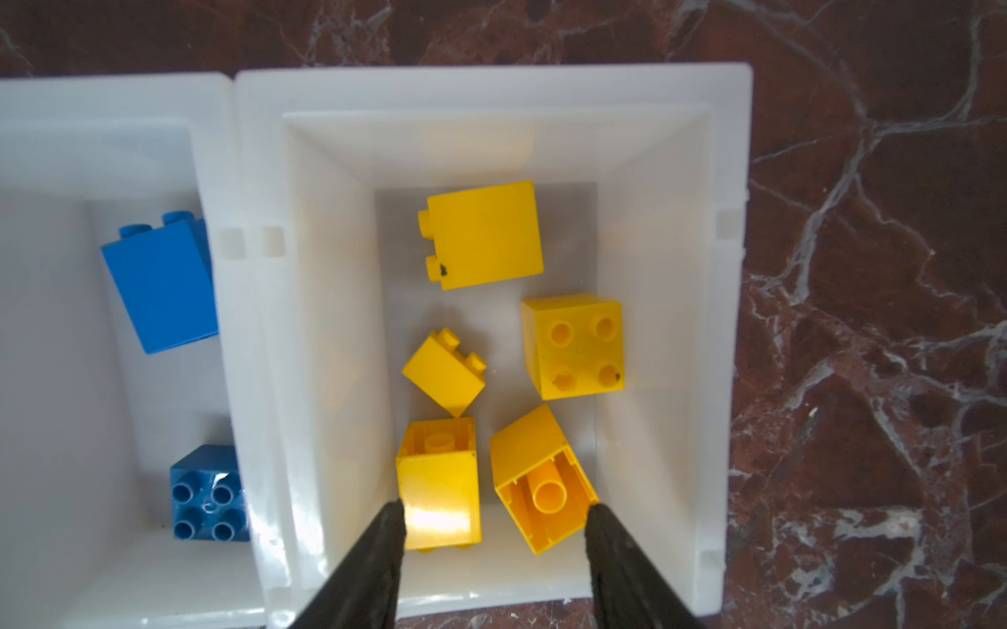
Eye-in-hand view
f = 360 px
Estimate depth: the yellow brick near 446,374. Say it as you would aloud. Six inches.
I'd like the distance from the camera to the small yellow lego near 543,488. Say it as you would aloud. Five inches.
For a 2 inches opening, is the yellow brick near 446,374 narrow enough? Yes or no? Yes.
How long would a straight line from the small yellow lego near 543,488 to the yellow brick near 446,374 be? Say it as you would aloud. Two inches.
